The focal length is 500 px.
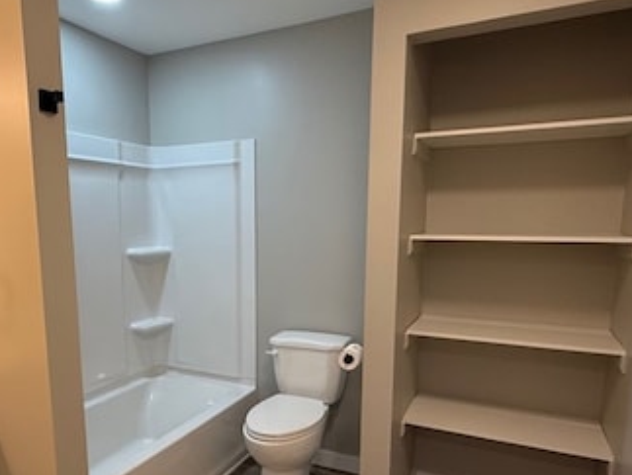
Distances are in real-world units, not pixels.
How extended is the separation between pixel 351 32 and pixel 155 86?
4.15 ft

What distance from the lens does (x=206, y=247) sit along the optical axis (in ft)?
10.2

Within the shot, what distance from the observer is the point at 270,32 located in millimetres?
2941

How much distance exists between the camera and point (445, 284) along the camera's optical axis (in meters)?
2.56

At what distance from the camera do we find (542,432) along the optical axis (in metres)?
2.22

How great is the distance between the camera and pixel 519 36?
2.42 meters

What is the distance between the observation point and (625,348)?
1.99 meters

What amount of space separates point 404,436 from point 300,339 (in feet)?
2.35

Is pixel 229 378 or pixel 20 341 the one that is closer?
pixel 20 341

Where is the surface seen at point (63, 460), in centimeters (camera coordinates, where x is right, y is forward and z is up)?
(-80, 143, -70)

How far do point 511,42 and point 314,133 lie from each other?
999mm

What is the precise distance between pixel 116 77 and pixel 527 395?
9.15ft

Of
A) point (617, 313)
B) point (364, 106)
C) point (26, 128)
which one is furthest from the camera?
point (364, 106)

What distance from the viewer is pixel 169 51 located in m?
3.16

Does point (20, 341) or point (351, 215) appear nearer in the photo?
point (20, 341)

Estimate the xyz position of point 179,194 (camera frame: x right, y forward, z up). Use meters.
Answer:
(-0.89, 3.17, 0.26)

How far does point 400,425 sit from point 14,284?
1673 millimetres

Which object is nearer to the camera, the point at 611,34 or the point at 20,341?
the point at 20,341

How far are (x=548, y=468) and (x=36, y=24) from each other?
275cm

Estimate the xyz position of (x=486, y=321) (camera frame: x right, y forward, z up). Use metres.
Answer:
(0.78, 2.48, -0.41)

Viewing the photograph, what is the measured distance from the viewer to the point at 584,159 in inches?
93.1

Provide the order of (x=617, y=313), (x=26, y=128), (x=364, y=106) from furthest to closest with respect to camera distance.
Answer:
(x=364, y=106) > (x=617, y=313) > (x=26, y=128)

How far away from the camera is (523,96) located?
2429mm
